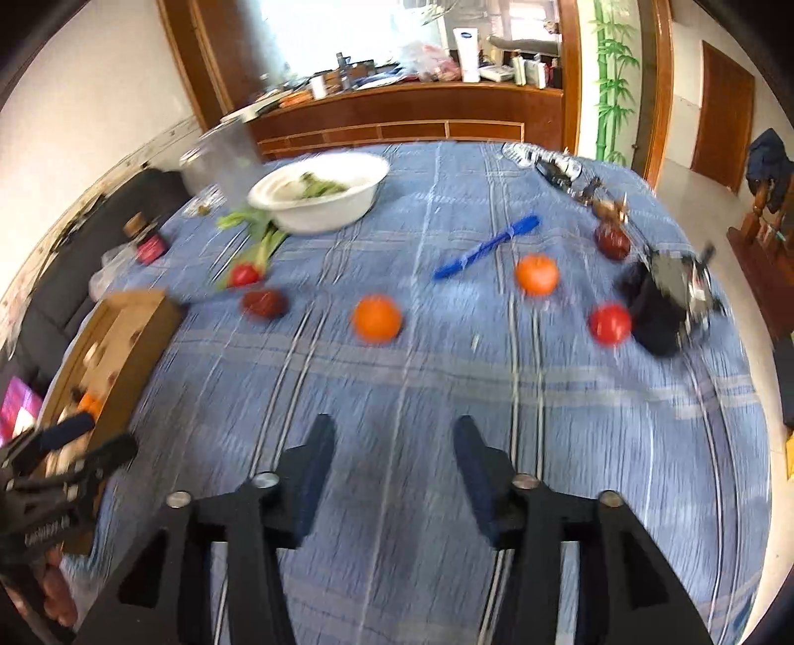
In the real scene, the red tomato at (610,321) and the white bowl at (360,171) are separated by 12 inches, point to point.
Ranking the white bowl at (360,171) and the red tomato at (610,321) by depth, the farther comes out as the white bowl.
